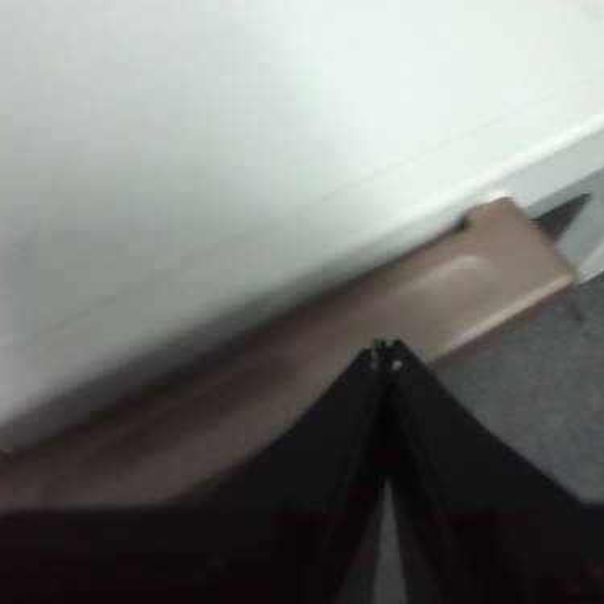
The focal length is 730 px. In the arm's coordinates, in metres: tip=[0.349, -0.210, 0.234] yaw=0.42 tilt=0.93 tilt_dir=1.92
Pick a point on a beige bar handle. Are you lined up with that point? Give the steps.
Beige bar handle: pixel (340, 347)
Where the gripper would land, going straight down: (384, 419)
Offset right in the image ≈ -0.008 m
Offset up in the image ≈ 0.019 m
Image right, in the arm's axes = (cos(yaw), sin(yaw)) = (cos(0.42), sin(0.42)) = (0.913, 0.408)
Image up, in the arm's axes = (-sin(yaw), cos(yaw)) = (-0.408, 0.913)
Move = offset right · image right + offset up · image up = -0.008 · (0.913, 0.408) + 0.019 · (-0.408, 0.913) = (-0.015, 0.014) m
Target = tip + move = (0.349, -0.210) + (-0.015, 0.014) = (0.334, -0.196) m
Length of the move = √((-0.015)² + 0.014²) = 0.021 m
Lined up (within 0.02 m)? 0.021 ≥ 0.02, so no
